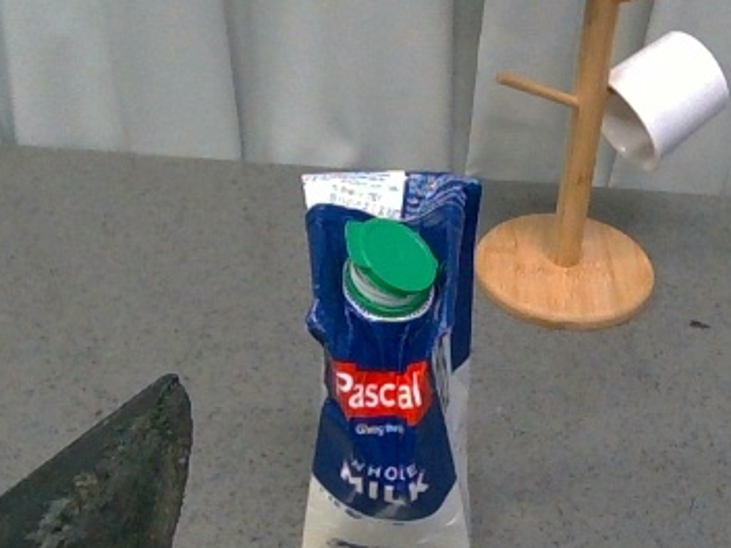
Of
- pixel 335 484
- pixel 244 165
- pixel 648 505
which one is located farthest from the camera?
pixel 244 165

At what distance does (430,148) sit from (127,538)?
641 mm

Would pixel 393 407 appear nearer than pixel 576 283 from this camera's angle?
Yes

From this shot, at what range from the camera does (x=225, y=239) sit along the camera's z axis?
2.094 ft

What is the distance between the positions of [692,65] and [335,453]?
0.356 meters

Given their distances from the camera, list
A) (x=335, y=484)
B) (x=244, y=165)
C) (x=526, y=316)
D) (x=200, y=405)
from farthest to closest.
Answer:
(x=244, y=165), (x=526, y=316), (x=200, y=405), (x=335, y=484)

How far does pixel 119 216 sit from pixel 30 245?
6.8 cm

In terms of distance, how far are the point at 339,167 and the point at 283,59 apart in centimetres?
10.5

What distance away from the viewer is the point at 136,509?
3.44 inches

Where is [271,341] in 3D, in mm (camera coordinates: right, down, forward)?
(-59, 43, 541)

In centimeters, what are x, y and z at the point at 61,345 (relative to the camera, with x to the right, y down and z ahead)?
(-18.9, 4.4, 54.1)

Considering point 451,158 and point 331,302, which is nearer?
point 331,302

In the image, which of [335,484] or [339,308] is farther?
[335,484]

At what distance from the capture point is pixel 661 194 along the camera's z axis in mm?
695

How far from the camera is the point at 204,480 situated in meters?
0.448

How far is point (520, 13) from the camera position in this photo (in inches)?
24.32

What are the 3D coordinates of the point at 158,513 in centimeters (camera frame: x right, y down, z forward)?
(-2.2, 2.6, 9.3)

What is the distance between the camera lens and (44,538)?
2.92 inches

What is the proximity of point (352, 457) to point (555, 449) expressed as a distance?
0.211m

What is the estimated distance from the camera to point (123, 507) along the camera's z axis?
0.085 meters

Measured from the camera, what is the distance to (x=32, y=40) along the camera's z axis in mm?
709

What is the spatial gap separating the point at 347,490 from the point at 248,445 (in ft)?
0.595

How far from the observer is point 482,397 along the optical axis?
0.496 meters
